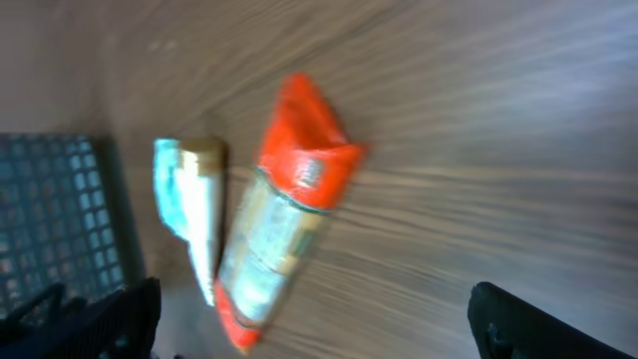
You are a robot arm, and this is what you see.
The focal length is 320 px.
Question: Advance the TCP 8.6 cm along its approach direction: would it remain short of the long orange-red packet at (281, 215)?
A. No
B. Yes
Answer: B

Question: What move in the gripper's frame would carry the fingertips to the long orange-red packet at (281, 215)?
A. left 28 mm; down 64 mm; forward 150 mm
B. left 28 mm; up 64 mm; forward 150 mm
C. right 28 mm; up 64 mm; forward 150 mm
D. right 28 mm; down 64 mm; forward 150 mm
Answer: A

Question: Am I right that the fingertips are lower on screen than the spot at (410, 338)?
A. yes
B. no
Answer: B

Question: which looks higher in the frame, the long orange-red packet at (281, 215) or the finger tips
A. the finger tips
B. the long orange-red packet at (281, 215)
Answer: B

